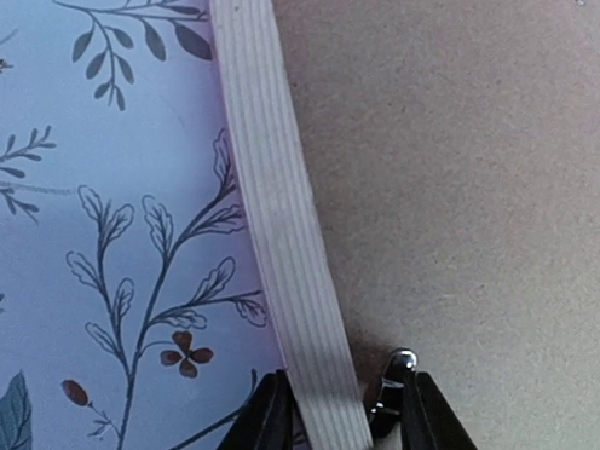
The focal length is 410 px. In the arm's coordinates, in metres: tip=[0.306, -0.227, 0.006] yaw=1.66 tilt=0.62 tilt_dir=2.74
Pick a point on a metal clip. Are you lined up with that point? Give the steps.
Metal clip: at (385, 415)
Spot straight below the gripper: (346, 391)
Gap right in the image ~ 0.013 m
Gap up in the image ~ -0.011 m
Image right, in the arm's axes = (cos(yaw), sin(yaw)) = (cos(1.66), sin(1.66)) = (-0.089, 0.996)
Image up, in the arm's axes = (-sin(yaw), cos(yaw)) = (-0.996, -0.089)
Move = gap right * image right + gap up * image up = 0.013 * (-0.089, 0.996) + (-0.011) * (-0.996, -0.089) = (0.010, 0.014) m
New position = tip + move = (0.306, -0.227) + (0.010, 0.014) = (0.316, -0.213) m
Distance to move = sqrt(0.010**2 + 0.014**2) = 0.017 m
Lined up (within 0.02 m)? 0.017 < 0.02, so yes
